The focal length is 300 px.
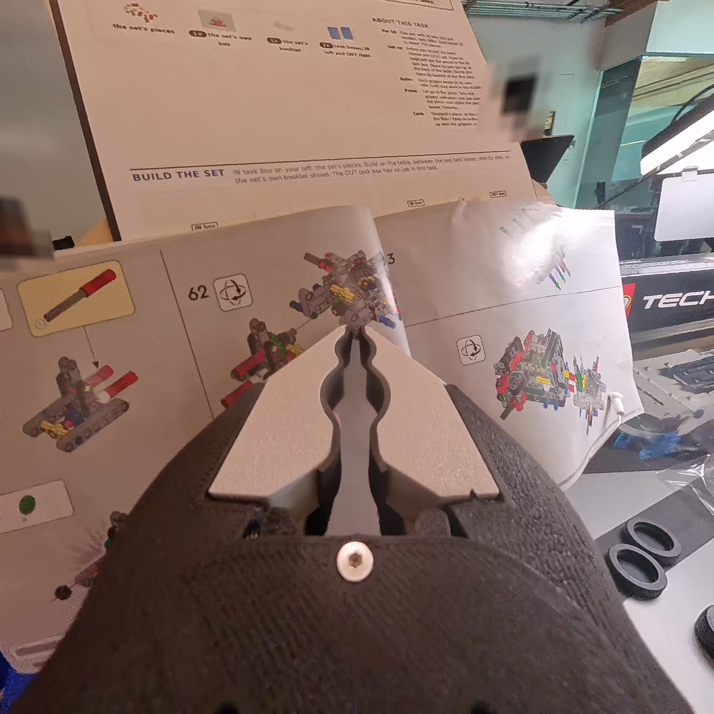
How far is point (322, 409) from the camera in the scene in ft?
0.282

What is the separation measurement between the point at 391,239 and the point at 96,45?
183mm

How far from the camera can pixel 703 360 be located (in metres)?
0.317

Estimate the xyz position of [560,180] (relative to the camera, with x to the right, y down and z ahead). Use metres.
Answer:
(2.914, -2.526, 4.280)

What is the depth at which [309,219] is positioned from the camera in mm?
150

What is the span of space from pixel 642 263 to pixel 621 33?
617.4 cm

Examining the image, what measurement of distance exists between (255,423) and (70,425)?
123 millimetres

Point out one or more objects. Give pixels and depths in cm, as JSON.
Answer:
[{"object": "open instruction booklet", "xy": [247, 309], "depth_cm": 15.0}]

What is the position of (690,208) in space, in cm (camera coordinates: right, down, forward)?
(37.7, -16.8, 33.9)

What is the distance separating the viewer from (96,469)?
0.143 metres

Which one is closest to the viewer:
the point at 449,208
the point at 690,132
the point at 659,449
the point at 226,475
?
the point at 226,475

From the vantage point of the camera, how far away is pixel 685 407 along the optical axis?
343 millimetres

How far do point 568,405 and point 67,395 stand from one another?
289 mm

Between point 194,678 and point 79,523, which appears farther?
point 79,523

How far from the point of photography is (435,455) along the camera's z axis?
73 mm

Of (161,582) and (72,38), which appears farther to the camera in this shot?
(72,38)

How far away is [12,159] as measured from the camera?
2.767 meters

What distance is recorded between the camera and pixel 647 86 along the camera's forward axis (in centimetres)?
382.7
